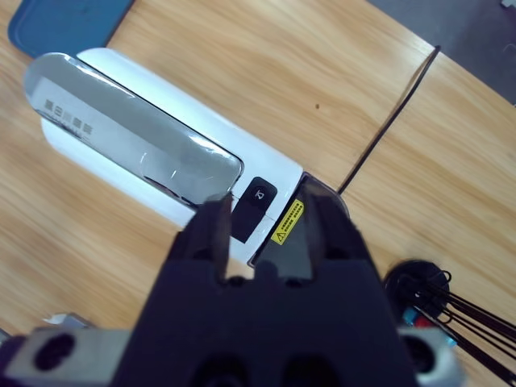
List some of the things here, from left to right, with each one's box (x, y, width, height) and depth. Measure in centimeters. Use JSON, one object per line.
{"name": "blue plastic tray", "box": [8, 0, 127, 57], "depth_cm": 37.6}
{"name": "black round cable holder", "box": [384, 259, 67, 63], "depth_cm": 38.8}

